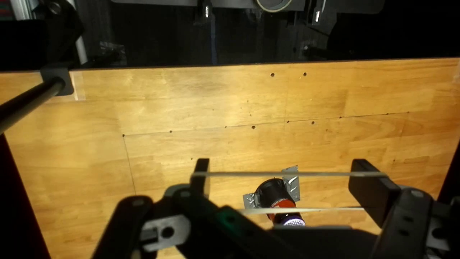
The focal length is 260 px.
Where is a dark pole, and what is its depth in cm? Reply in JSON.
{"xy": [16, 108], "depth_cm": 35.6}
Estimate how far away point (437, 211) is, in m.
0.11
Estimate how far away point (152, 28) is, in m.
1.18
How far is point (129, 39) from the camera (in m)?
1.17
